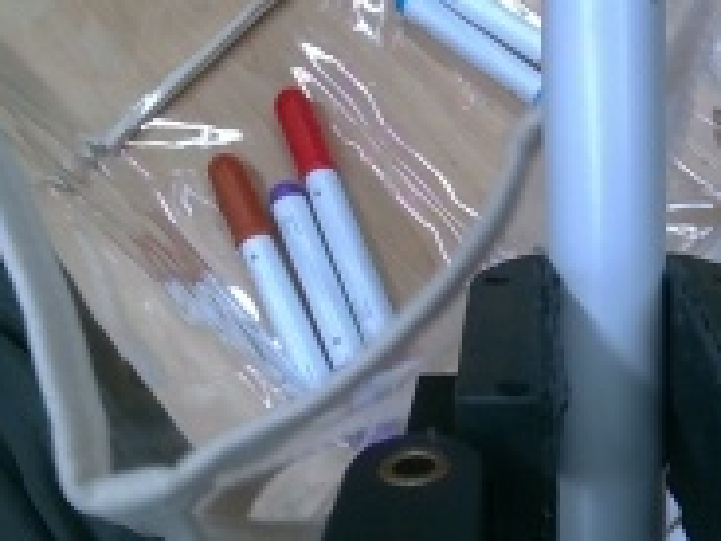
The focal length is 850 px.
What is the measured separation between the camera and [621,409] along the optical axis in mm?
97

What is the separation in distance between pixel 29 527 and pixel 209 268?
0.409 ft

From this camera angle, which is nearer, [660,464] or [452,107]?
[660,464]

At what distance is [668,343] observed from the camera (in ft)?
0.33

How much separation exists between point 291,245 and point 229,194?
1.55 inches

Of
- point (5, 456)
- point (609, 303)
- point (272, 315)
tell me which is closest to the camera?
point (609, 303)

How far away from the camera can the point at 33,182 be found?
0.43m

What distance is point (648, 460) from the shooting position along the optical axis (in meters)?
0.10

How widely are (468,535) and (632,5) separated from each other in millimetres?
68

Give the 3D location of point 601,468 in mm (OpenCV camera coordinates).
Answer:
(28, 23, 97)

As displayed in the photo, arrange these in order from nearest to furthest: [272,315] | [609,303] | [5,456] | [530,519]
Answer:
[530,519] → [609,303] → [272,315] → [5,456]

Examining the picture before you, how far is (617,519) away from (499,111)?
0.975 ft

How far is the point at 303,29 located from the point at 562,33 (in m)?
0.33

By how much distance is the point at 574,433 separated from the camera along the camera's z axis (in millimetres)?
99

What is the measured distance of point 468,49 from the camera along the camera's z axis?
37.5 cm

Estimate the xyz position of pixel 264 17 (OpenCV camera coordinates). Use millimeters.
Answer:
(-44, -122, 427)

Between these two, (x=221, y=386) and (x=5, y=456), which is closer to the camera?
(x=221, y=386)

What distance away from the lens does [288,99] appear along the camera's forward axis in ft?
1.28

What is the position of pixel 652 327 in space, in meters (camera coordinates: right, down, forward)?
(0.035, 0.007, 0.099)

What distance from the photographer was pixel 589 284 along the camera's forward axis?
0.10 metres

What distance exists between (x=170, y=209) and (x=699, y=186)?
0.769 feet

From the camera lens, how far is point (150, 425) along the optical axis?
1.245ft

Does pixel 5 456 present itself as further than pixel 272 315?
Yes
